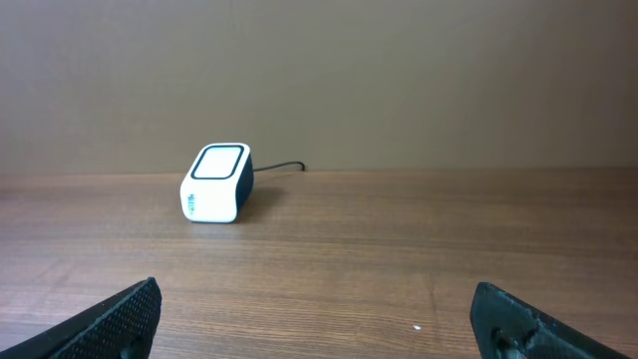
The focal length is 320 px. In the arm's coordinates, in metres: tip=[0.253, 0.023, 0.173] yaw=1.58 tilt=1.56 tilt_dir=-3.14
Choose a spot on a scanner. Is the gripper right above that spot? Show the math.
Scanner: at (215, 183)
Going straight down, the gripper lands: below the picture
Gap right in the picture ~ -0.158 m
Gap up in the picture ~ 0.355 m
Picture right, in the arm's axes = (cos(yaw), sin(yaw)) = (cos(1.58), sin(1.58)) = (-0.009, 1.000)
Picture up, in the arm's axes = (-sin(yaw), cos(yaw)) = (-1.000, -0.009)
Move = gap right * picture right + gap up * picture up = -0.158 * (-0.009, 1.000) + 0.355 * (-1.000, -0.009) = (-0.354, -0.161) m
Goal = tip + move = (0.253, 0.023) + (-0.354, -0.161) = (-0.101, -0.138) m
Length of the move = sqrt((-0.354)**2 + (-0.161)**2) = 0.389 m
Lined up (within 0.02 m)? 0.389 >= 0.02, so no
